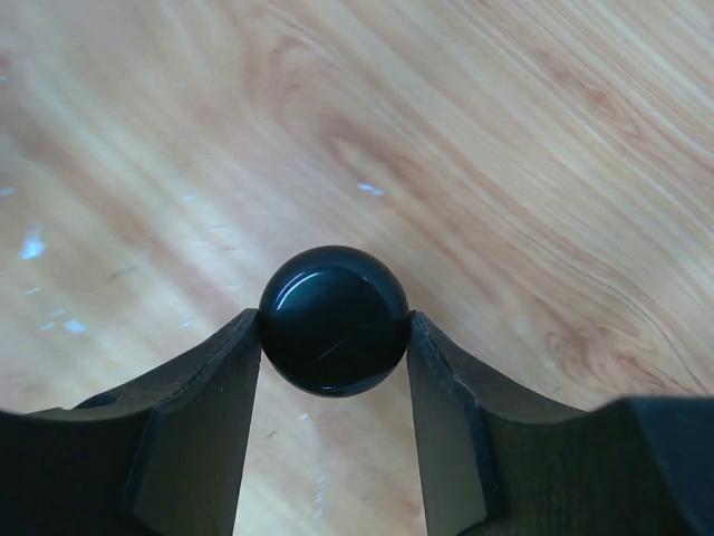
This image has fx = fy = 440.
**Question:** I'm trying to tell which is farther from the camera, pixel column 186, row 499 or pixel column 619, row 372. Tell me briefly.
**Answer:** Probably pixel column 619, row 372.

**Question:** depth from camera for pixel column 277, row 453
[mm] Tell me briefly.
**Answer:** Maybe 199 mm.

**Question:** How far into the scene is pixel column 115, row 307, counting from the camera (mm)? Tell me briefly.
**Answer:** Looks like 200 mm.

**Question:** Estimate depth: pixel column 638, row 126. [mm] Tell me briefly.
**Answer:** Around 176 mm.

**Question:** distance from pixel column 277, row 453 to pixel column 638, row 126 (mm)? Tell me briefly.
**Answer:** Roughly 210 mm in a straight line.

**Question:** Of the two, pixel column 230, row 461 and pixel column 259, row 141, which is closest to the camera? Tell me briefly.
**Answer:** Pixel column 230, row 461, by the look of it.

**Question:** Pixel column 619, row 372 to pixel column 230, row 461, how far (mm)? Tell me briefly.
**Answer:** ~163 mm

